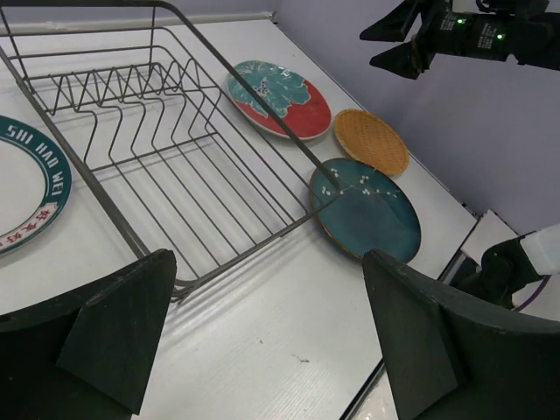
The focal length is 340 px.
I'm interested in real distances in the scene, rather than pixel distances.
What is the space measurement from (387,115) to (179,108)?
0.508 m

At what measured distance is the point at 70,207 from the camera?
15.48 inches

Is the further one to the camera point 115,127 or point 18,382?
point 115,127

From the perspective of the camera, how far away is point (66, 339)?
7.3 centimetres

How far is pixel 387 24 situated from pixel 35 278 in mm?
566

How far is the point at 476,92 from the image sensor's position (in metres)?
0.686

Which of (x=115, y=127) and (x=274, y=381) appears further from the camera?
(x=115, y=127)

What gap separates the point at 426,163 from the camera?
81.0cm

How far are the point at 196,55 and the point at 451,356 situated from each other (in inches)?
27.50

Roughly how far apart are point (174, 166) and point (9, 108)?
21.4 centimetres

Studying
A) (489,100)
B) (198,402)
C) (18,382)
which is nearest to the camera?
(18,382)

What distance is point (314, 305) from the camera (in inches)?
17.86

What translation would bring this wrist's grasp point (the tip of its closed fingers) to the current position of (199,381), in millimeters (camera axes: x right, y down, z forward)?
(-80, 156, 201)

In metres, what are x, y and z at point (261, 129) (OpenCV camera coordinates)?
(-0.037, -0.151, 0.602)

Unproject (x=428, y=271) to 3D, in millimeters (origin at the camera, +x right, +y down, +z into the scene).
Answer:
(247, 96, 577)

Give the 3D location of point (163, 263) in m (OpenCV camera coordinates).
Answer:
(-0.046, 0.019, 0.132)

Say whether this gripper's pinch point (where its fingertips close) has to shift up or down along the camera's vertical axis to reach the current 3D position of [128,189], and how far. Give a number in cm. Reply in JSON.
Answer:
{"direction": "up", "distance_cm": 4.9}

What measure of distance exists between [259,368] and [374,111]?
68.1cm

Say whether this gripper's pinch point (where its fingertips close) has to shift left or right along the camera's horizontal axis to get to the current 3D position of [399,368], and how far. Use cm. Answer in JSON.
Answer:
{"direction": "right", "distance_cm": 4.2}

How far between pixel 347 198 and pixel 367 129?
0.221 meters

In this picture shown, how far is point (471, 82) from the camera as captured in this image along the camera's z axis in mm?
685

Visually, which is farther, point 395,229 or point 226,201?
point 395,229

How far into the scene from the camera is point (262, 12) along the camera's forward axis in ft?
2.893

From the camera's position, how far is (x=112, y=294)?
93 millimetres

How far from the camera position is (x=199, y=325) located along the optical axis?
381mm

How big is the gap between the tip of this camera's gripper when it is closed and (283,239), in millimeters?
345

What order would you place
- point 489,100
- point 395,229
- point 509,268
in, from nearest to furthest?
point 509,268, point 395,229, point 489,100
